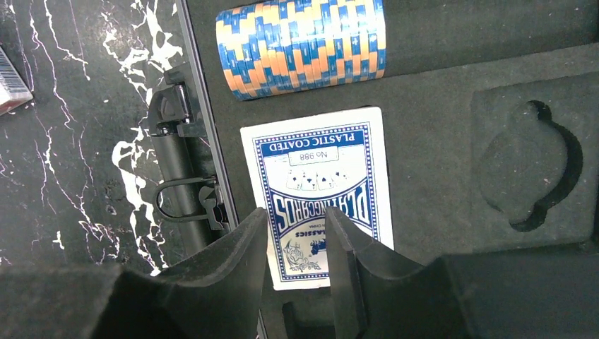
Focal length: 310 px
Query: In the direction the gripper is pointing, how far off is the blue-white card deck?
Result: 1.6cm
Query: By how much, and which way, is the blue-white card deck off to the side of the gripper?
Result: right 0.9cm
